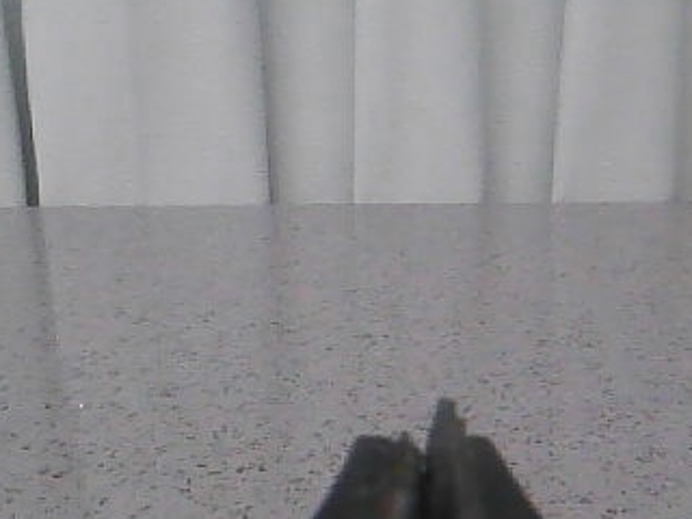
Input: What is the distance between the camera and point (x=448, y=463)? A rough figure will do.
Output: 11 centimeters.
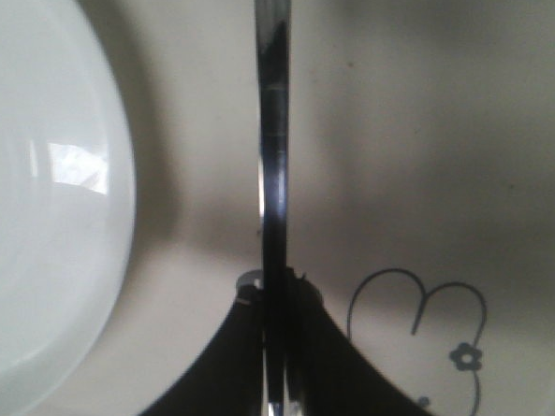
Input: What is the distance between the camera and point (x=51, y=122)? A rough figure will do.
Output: 15 centimeters.
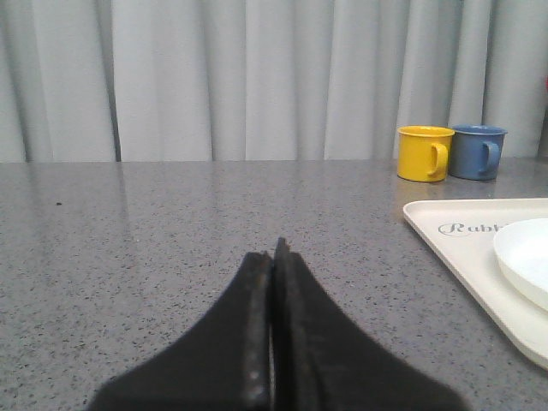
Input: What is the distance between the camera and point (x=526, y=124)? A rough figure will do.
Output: 73 centimeters.
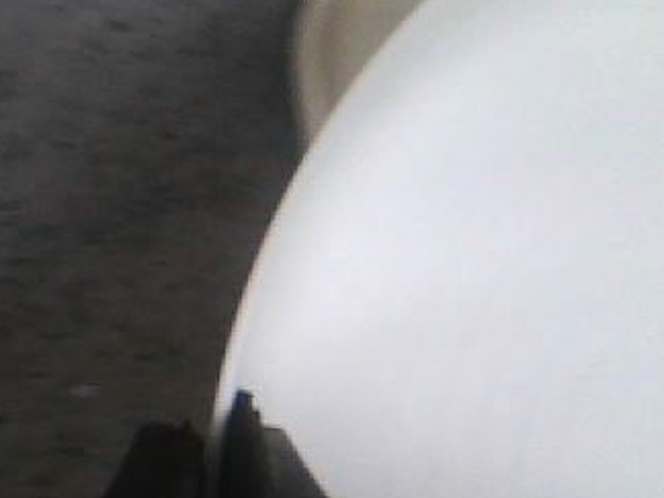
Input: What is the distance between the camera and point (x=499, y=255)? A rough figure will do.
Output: 17 centimeters.
